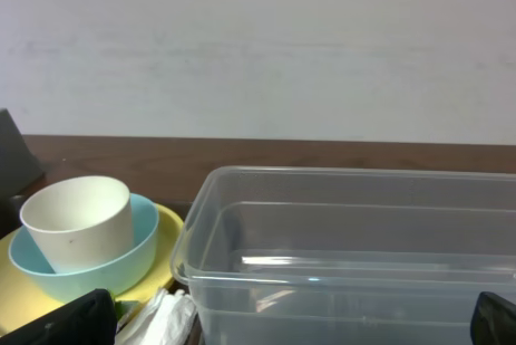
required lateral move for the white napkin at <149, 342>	left
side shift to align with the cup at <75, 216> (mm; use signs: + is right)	-182
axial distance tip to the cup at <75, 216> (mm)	195
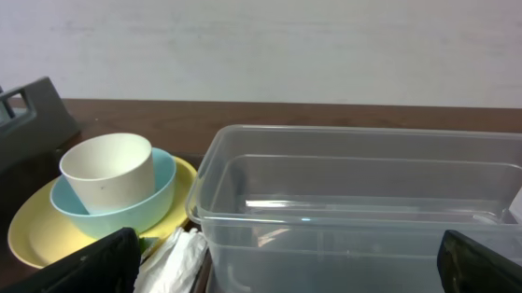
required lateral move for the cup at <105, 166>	left
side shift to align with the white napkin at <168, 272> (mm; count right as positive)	-97
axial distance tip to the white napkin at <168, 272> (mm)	111
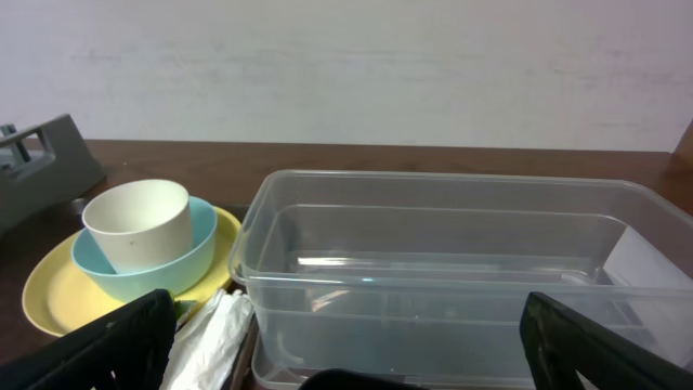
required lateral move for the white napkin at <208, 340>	left
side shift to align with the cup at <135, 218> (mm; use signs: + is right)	-183
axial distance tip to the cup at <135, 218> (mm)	196
